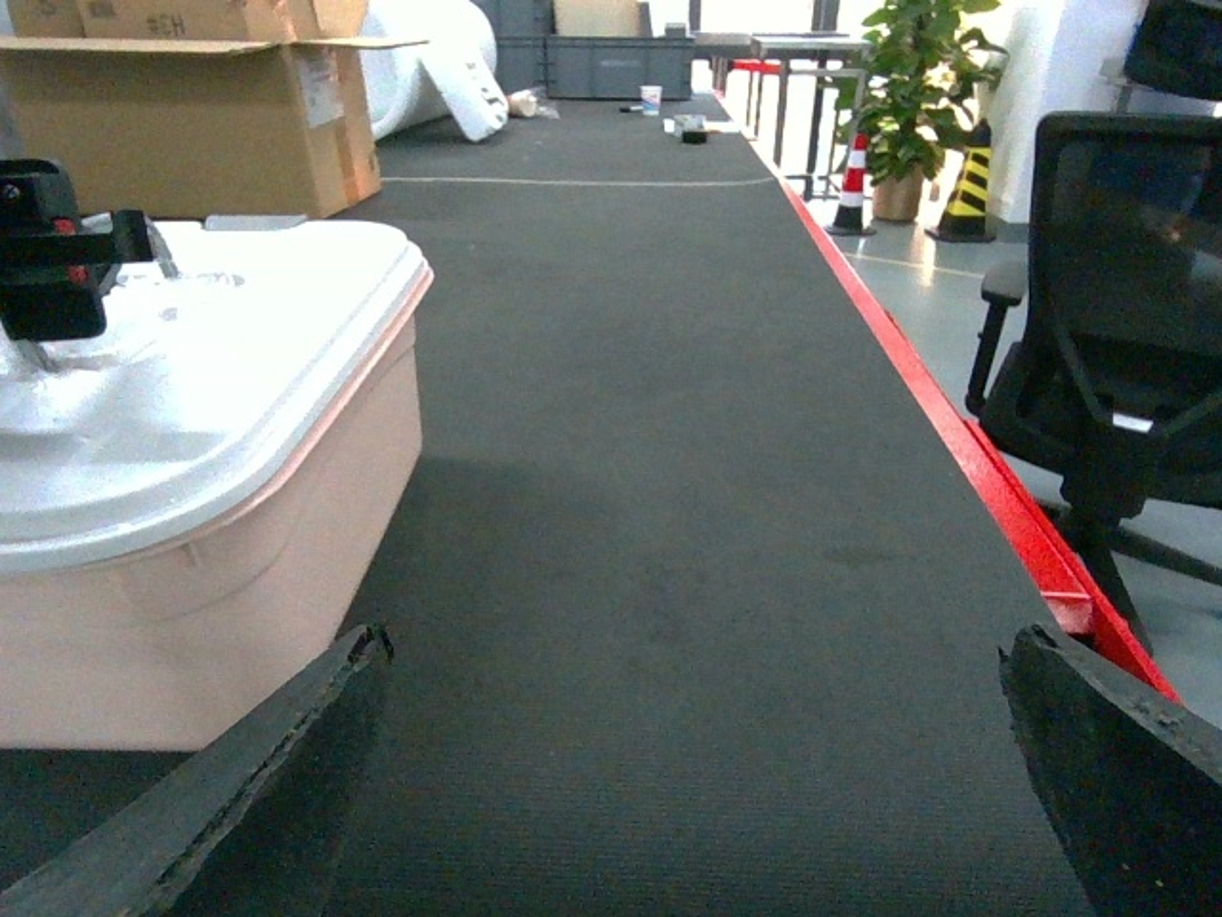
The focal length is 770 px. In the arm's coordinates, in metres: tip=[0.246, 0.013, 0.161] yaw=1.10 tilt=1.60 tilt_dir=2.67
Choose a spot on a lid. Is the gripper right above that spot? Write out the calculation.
Lid: at (163, 419)
Going straight down, the gripper lands: below the picture
Offset right in the picture ≈ -0.178 m
Offset up in the picture ≈ 0.172 m
Picture right, in the arm's axes = (cos(yaw), sin(yaw)) = (cos(1.10), sin(1.10)) = (0.454, 0.891)
Picture up, in the arm's axes = (-sin(yaw), cos(yaw)) = (-0.891, 0.454)
Move = offset right × picture right + offset up × picture up = -0.178 × (0.454, 0.891) + 0.172 × (-0.891, 0.454) = (-0.234, -0.081) m
Target = tip + move = (0.246, 0.013) + (-0.234, -0.081) = (0.012, -0.068) m
Distance to move = √((-0.234)² + (-0.081)²) = 0.248 m
Lined up (within 0.02 m)? 0.248 ≥ 0.02, so no
